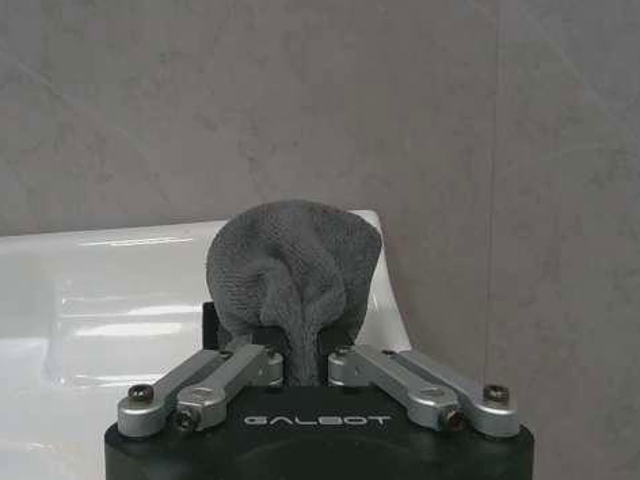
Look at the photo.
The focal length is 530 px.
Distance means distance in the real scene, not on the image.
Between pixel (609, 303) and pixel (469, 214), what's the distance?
5.0 inches
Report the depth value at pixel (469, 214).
14.5 inches
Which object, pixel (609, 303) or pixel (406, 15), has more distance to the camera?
pixel (609, 303)
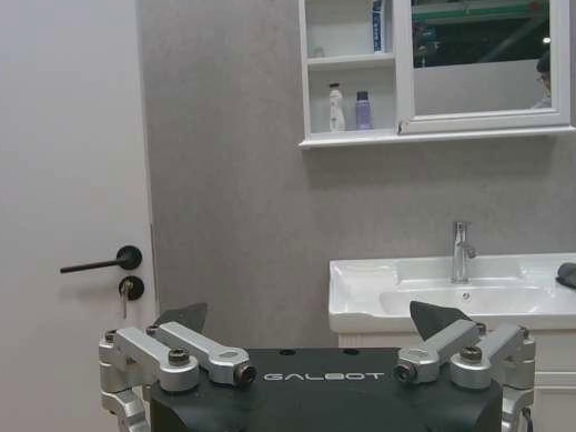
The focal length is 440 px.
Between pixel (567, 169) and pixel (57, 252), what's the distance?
31.4 inches
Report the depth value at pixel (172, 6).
28.3 inches
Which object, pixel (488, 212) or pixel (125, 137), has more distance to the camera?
pixel (488, 212)
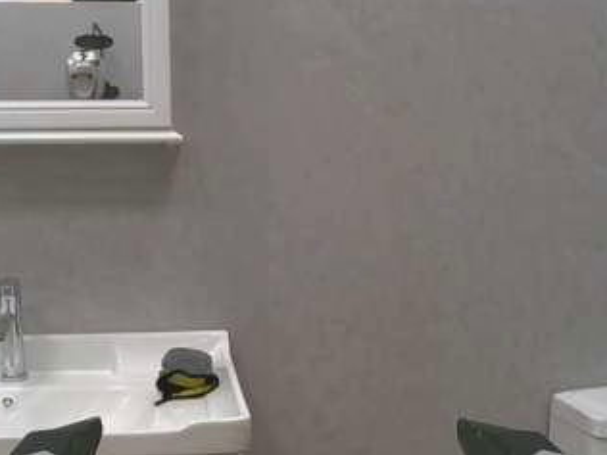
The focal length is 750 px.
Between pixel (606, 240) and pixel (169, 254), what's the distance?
34.9 inches
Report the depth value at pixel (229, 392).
47.4 inches
